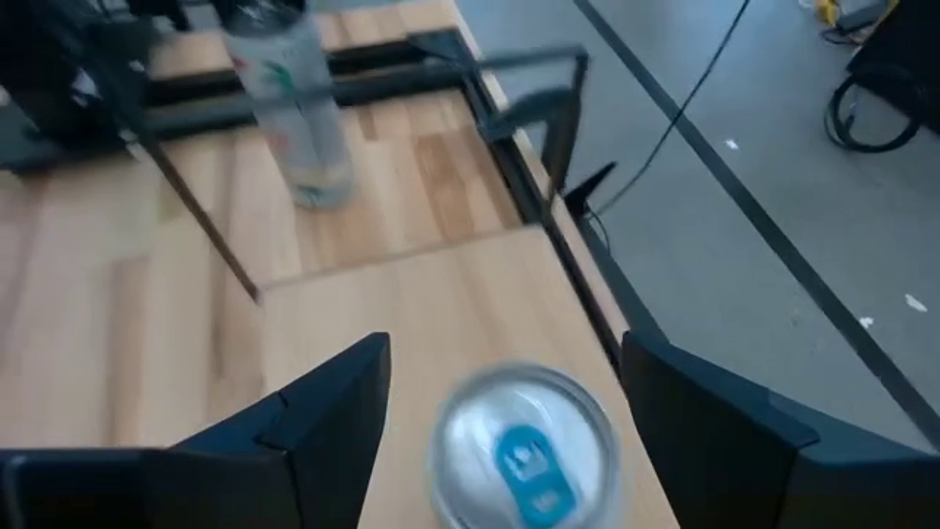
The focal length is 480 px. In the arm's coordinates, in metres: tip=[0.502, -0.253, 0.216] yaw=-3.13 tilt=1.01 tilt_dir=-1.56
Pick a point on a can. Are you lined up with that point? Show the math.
Can: at (525, 444)
Where the gripper would land if lowered vertically: (503, 401)
Gap right in the image ~ 0.006 m
Gap up in the image ~ -0.012 m
Image right, in the arm's axes = (cos(yaw), sin(yaw)) = (cos(-3.13), sin(-3.13)) = (-1.000, -0.012)
Image up, in the arm's axes = (-sin(yaw), cos(yaw)) = (0.012, -1.000)
Move = gap right * image right + gap up * image up = 0.006 * (-1.000, -0.012) + (-0.012) * (0.012, -1.000) = (-0.006, 0.012) m
Target = tip + move = (0.502, -0.253) + (-0.006, 0.012) = (0.496, -0.241) m
Length of the move = sqrt((-0.006)**2 + 0.012**2) = 0.013 m
Lined up (within 0.02 m)? 0.013 < 0.02, so yes
